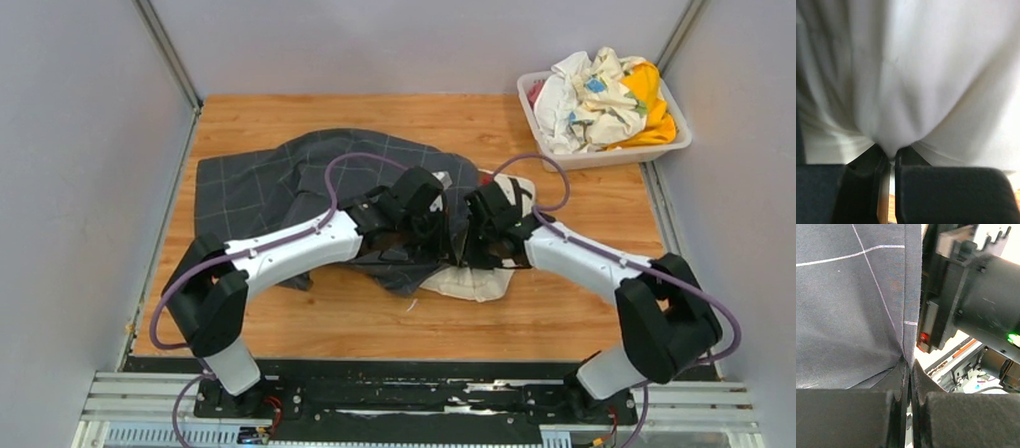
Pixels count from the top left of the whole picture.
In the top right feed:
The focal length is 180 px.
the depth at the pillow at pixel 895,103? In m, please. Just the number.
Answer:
0.115
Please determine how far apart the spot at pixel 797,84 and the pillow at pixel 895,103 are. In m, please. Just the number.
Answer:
0.069
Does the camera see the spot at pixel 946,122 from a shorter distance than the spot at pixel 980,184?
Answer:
no
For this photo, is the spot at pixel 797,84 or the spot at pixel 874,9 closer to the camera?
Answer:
spot at pixel 874,9
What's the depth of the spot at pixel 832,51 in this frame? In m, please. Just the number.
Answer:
0.112
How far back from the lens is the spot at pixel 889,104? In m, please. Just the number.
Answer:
0.116
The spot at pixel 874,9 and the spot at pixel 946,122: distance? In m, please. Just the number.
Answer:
0.081
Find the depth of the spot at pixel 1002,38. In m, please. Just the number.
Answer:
0.102
